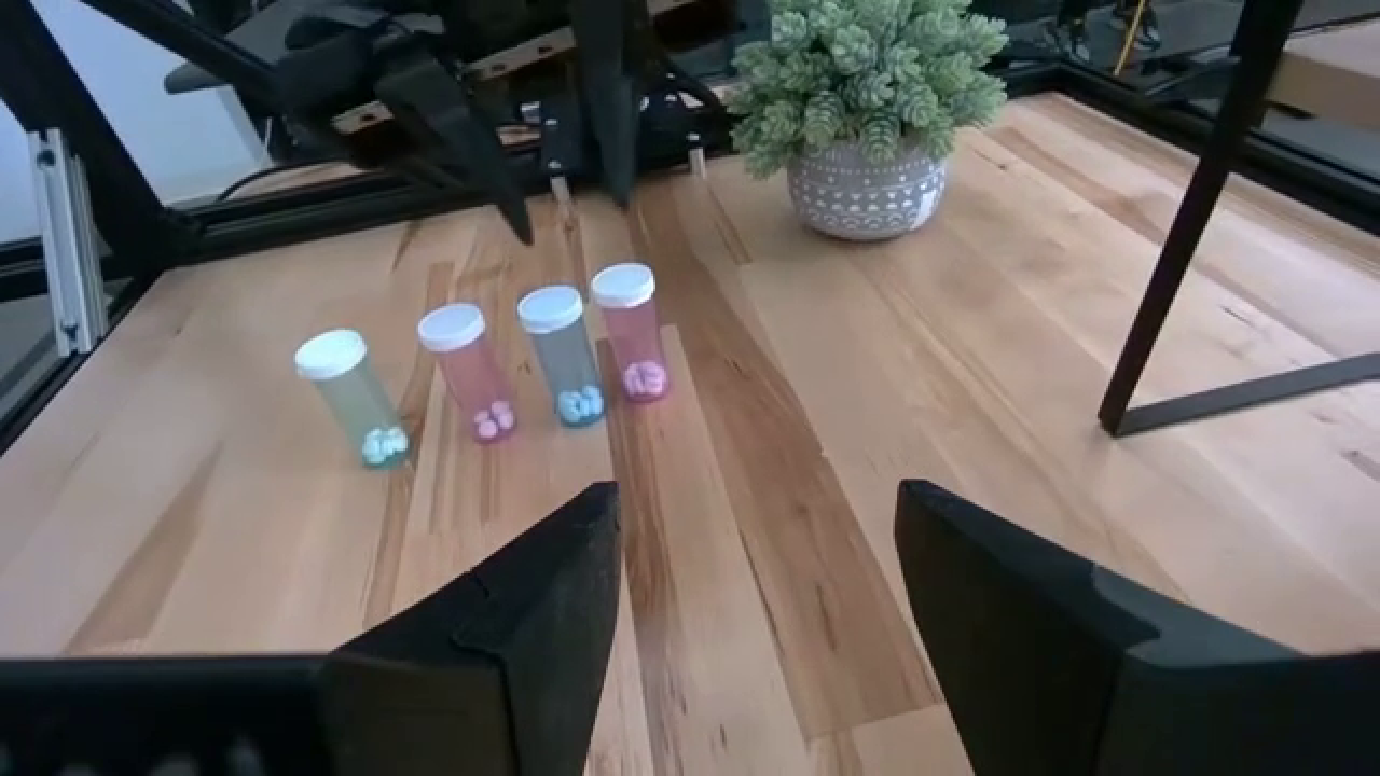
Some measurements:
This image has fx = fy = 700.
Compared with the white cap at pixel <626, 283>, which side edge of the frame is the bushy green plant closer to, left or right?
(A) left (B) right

B

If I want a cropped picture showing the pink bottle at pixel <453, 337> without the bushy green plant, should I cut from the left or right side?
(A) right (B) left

A

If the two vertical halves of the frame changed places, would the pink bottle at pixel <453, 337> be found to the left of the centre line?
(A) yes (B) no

B

